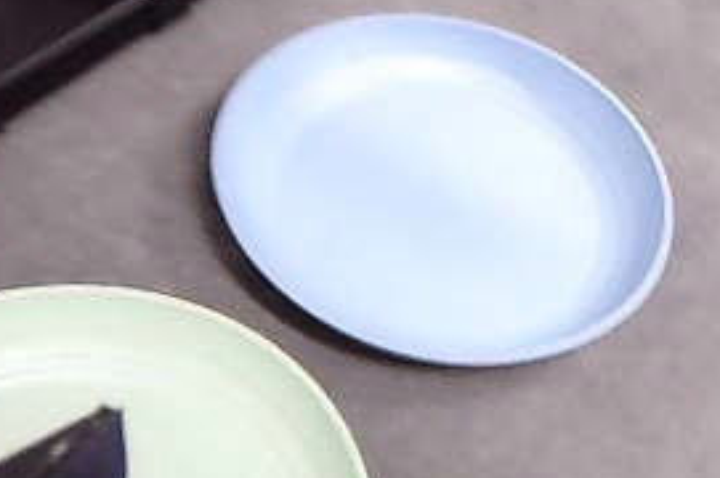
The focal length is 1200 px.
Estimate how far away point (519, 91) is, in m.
0.589
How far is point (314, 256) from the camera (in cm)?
49.8
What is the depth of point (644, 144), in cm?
56.8
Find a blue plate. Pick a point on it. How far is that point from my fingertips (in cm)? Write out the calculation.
Where the fingertips would meet: pixel (534, 441), depth ≈ 13.3 cm
Blue plate: pixel (445, 187), depth ≈ 54.1 cm
Forward = object depth - fingertip depth = 54.1 - 13.3 = 40.8 cm
Right of the fingertips ≈ -4.1 cm
Down from the fingertips ≈ -3.2 cm
Distance = √(forward² + right² + down²) = √(40.8² + (-4.1)² + (-3.2)²) = 41.1 cm
